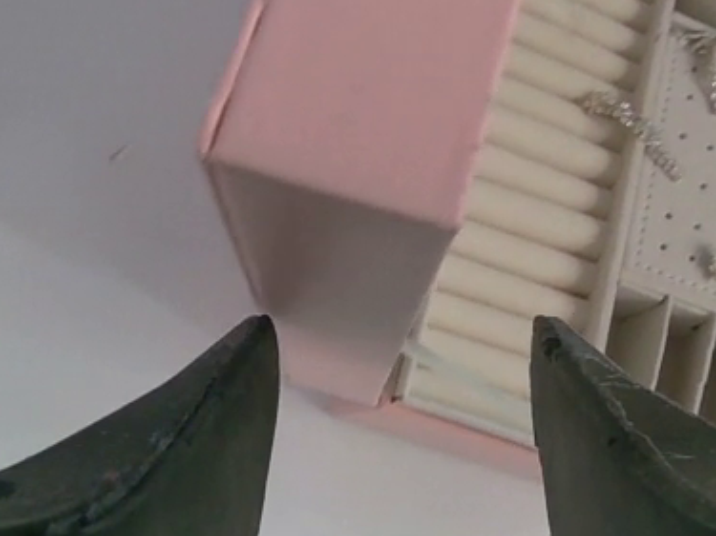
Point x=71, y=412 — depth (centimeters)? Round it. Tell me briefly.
The camera is separated from point x=71, y=412 by 30 cm.
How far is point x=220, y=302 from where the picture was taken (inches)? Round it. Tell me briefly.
The z-distance from the camera to point x=220, y=302 is 12 in.
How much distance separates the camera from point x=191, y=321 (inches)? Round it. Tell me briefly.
The camera sees point x=191, y=321 at a depth of 12 in.
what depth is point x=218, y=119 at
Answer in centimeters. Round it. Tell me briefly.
From the lens, point x=218, y=119 is about 8 cm away.
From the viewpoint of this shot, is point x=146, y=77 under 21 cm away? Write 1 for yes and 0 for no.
0
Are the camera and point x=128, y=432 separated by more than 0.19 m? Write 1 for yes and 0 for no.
0
